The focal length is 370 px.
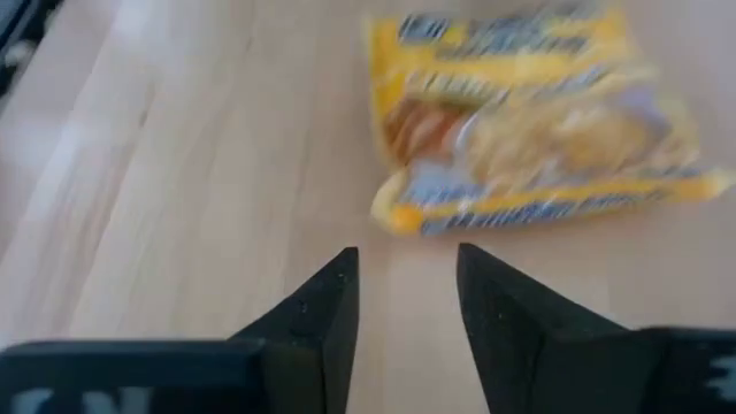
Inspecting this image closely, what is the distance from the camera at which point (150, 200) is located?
0.613 ft

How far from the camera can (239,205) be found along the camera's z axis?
0.183m

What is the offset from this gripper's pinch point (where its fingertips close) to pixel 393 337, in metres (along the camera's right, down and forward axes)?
(0.000, 0.035, 0.045)

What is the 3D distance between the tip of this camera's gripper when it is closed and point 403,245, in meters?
0.061

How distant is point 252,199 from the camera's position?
18.4 cm

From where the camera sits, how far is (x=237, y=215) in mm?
181

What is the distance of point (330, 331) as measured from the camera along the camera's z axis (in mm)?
63

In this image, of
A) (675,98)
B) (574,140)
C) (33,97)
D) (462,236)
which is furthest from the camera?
(33,97)

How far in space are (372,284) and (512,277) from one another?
8.8 centimetres

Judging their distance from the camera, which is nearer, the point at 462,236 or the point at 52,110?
the point at 462,236

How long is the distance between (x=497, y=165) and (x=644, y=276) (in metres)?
0.082

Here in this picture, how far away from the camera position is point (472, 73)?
0.162 metres

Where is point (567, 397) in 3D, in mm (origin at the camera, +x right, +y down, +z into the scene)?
(30, 29, 56)

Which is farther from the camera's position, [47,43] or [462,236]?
[47,43]

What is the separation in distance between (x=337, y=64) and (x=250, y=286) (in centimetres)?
13.3

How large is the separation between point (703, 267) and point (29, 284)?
11.84 inches

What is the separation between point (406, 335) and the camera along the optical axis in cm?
15.4

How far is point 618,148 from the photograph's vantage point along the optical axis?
0.149 m

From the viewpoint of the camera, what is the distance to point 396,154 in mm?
160

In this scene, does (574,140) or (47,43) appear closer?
(574,140)

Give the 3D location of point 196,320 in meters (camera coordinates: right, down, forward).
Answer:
(-0.074, 0.049, 0.161)

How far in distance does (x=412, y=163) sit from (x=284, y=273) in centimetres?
7.4

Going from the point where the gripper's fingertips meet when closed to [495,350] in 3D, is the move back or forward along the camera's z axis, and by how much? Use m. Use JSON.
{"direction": "back", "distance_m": 0.030}

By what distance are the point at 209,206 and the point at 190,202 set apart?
0.011 m

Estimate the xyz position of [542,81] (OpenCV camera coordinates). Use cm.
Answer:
(7.5, -5.4, 15.9)

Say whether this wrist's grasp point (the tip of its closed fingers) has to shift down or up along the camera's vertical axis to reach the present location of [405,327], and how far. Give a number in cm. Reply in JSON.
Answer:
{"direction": "down", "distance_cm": 3.1}

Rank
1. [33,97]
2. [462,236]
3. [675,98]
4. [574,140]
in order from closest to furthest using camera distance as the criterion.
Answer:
[574,140] < [462,236] < [675,98] < [33,97]
